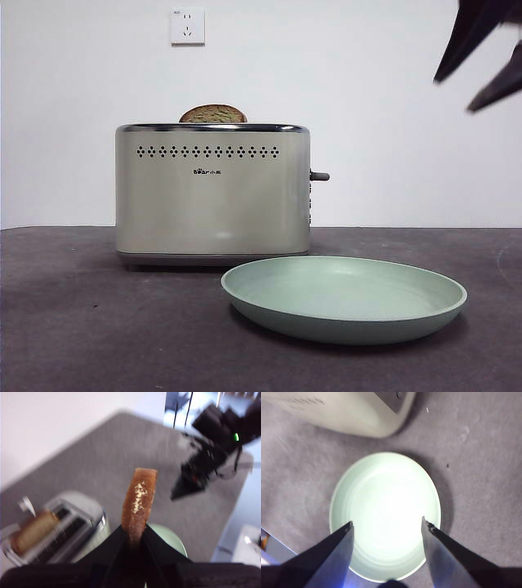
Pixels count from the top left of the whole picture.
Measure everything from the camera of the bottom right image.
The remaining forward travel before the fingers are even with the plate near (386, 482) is 21.1 cm.
